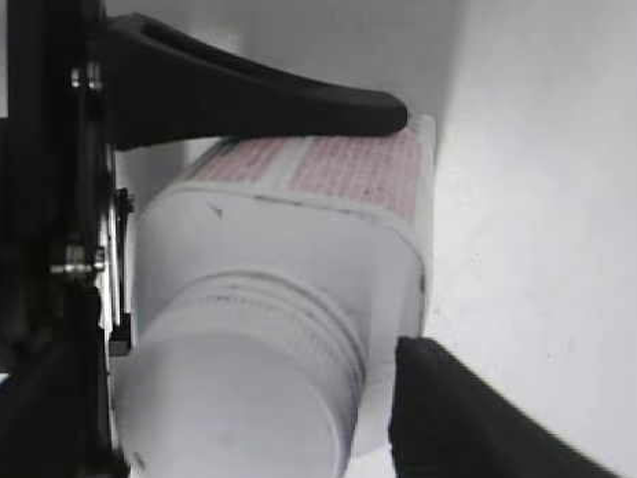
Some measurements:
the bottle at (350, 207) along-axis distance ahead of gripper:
10 mm
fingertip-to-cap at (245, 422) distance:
20 mm
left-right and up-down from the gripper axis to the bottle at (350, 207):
right 20 mm / up 31 mm
